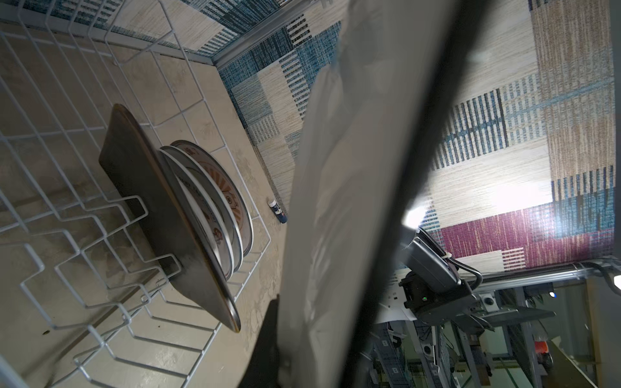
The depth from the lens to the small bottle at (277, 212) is 74.4 centimeters.
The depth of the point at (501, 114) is 60.5 centimeters.
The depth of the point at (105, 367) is 25.7 centimeters.
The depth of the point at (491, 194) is 68.3 centimeters.
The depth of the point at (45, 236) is 24.5 centimeters.
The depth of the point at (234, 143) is 65.4 centimeters.
